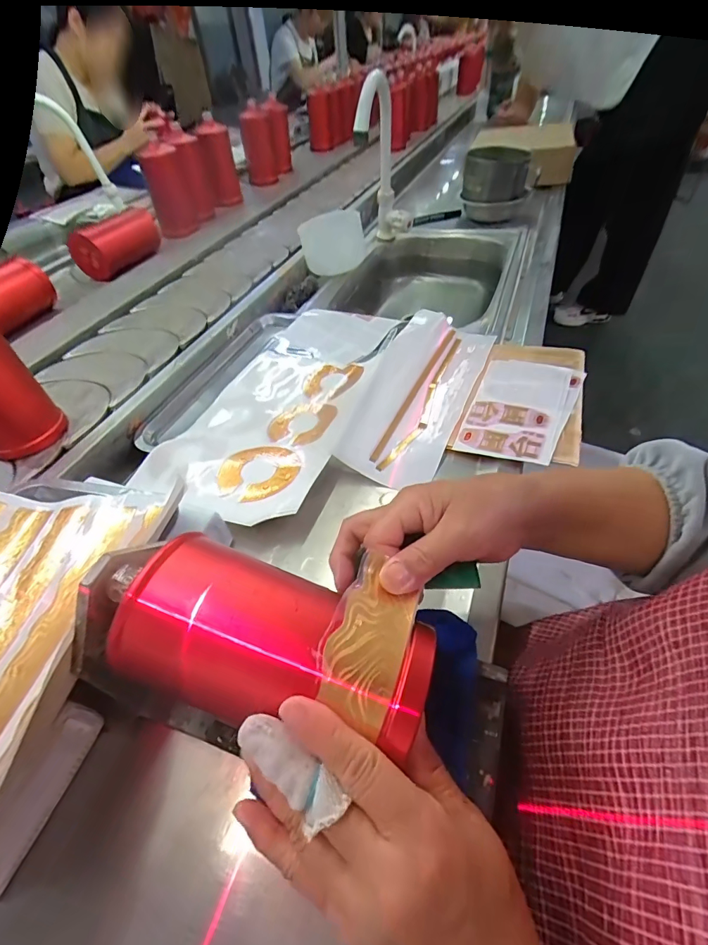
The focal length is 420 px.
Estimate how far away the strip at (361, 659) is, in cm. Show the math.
Opposite edges: (384, 556), (333, 711)
Real span ≈ 8.7 cm
Span in pixels = √((384 - 333)² + (711 - 556)²) = 163 px
Distance = focal length × real span / span in pixels = 420 × 8.7 / 163 = 22.4 cm
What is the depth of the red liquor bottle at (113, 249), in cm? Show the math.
Opposite edges: (73, 261), (159, 228)
Real span ≈ 18.5 cm
Span in pixels = √((159 - 73)² + (261 - 228)²) = 92 px
Distance = focal length × real span / span in pixels = 420 × 18.5 / 92 = 84.5 cm
